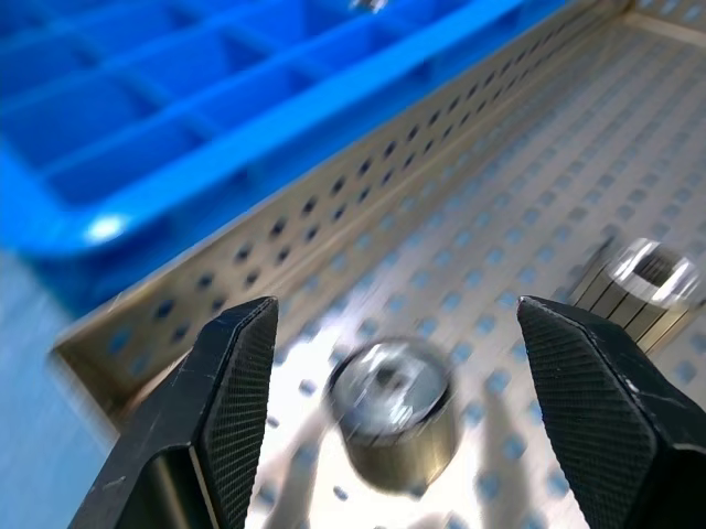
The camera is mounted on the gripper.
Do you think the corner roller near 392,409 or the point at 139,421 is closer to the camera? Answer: The point at 139,421, by the look of it.
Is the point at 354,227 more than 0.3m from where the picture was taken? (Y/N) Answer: N.
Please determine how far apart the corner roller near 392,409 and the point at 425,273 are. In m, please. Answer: About 0.068m, straight-line.
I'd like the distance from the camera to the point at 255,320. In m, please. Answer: Looks like 0.086m.
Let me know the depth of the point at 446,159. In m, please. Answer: I'd say 0.216m.
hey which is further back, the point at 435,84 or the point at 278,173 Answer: the point at 435,84
